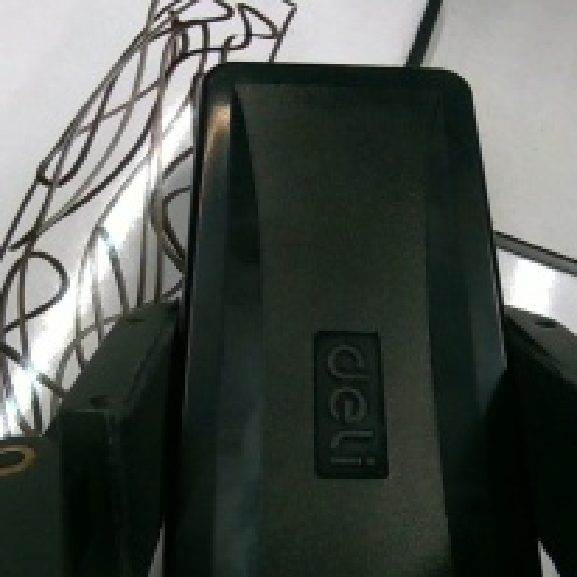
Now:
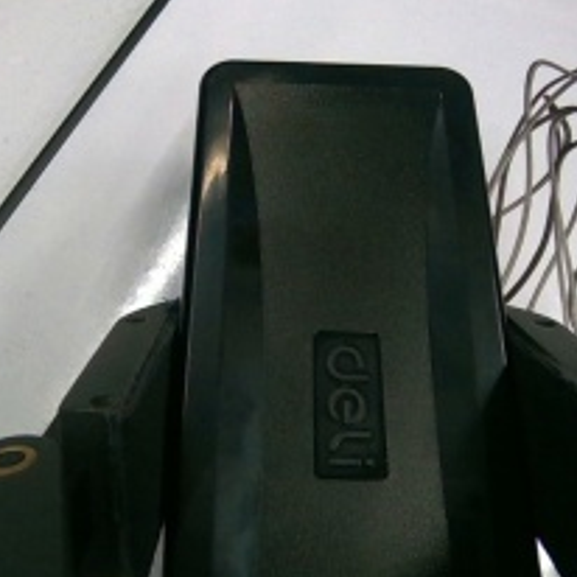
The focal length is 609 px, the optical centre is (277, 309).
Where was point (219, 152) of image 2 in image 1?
moved
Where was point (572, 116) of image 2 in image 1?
[199, 30]
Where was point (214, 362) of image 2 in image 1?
on the gripper
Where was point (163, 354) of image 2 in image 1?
on the gripper
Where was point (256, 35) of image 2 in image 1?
out of view
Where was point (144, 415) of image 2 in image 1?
on the gripper
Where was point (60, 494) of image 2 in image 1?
on the gripper
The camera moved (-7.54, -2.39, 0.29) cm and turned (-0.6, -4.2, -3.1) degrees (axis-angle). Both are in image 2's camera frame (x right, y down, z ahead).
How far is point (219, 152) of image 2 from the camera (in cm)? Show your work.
In image 1: it moved, so can't triangulate
Estimated depth ~ 8.8 cm
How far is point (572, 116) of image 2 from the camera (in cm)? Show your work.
In image 1: (199, 30)
Lens distortion: small
With the camera's turn undone = (199, 30) rotated by (0.6, 4.2, 3.1) degrees = (259, 21)
Disparity in x = 259 - 572 = -313 px
Pixels from centre = 259 - 277 = -18 px
Depth = (focal length * move right - pixels from centre * move ahead) / disparity = (609 * (-7.54) - (-18) * 0.29) / (-313) = (-4591.86 - (-5.22)) / (-313) = -4586.64 / (-313) = 14.7 cm
